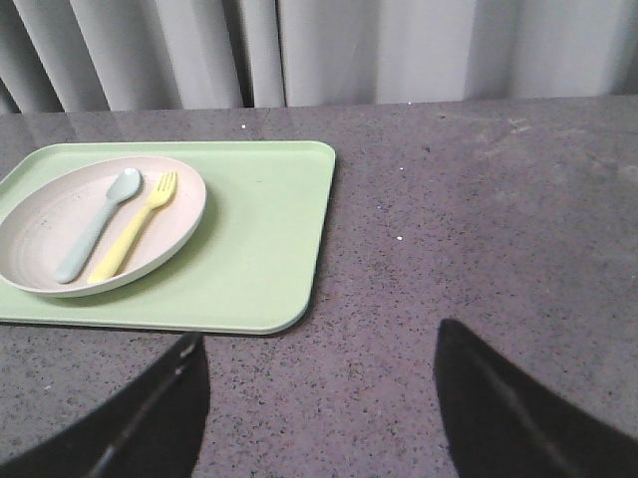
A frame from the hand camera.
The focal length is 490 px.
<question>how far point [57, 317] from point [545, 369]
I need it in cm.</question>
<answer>about 37.2 centimetres</answer>
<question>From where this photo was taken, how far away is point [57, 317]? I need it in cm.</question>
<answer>about 40.4 centimetres</answer>
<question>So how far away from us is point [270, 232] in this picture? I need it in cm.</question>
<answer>about 46.4 centimetres</answer>
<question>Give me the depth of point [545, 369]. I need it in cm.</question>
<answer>about 33.0 centimetres</answer>
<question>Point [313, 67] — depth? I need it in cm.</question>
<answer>about 62.5 centimetres</answer>
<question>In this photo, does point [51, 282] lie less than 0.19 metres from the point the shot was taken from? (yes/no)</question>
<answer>no</answer>
